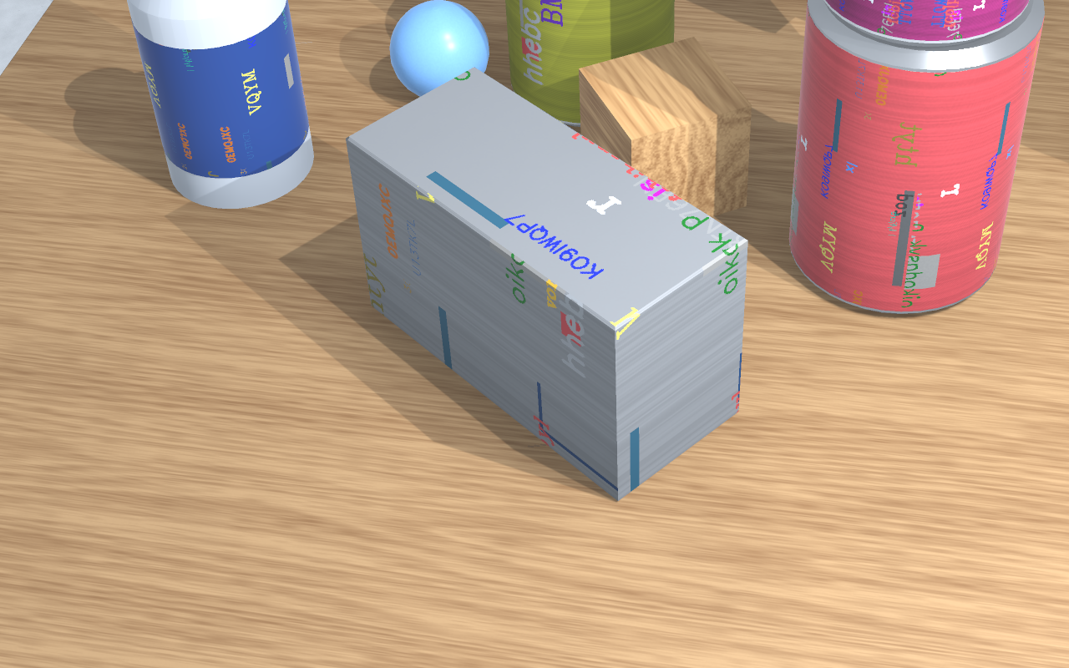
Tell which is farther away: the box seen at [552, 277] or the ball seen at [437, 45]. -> Of the box seen at [552, 277] and the ball seen at [437, 45], the one with the larger depth is the ball.
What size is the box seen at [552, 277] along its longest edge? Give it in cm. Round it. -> Lengthwise, the box seen at [552, 277] comes in at around 15 cm.
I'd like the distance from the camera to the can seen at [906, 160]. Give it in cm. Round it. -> The range from the camera to the can seen at [906, 160] is 55 cm.
